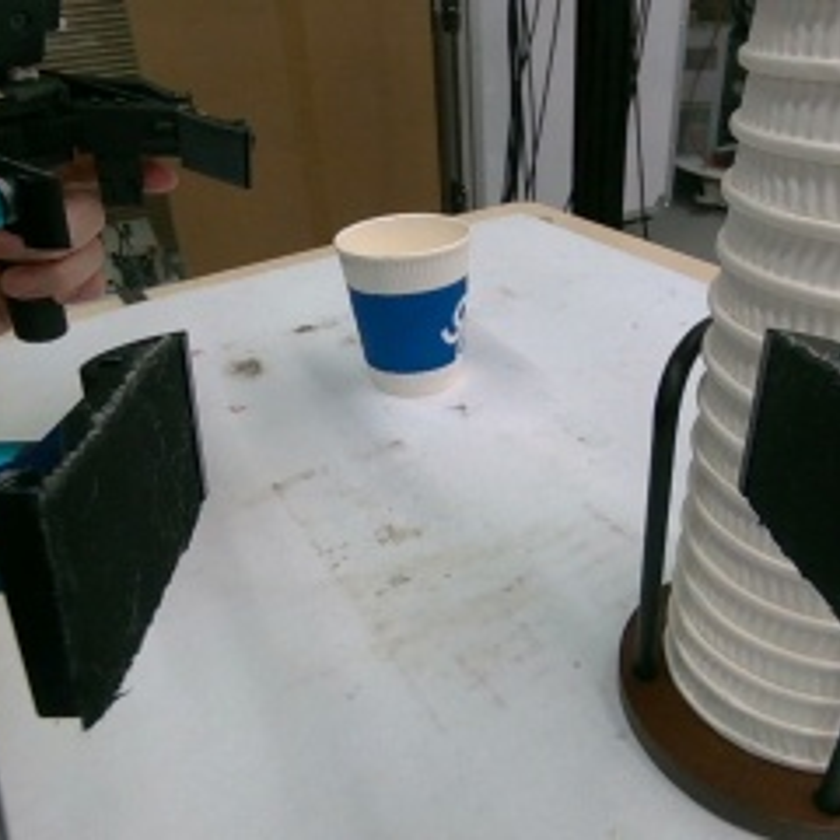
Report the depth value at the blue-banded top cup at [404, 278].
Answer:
41.0 centimetres.
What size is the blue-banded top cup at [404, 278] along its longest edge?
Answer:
11.4 centimetres.
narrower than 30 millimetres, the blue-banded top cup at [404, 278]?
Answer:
Nope.
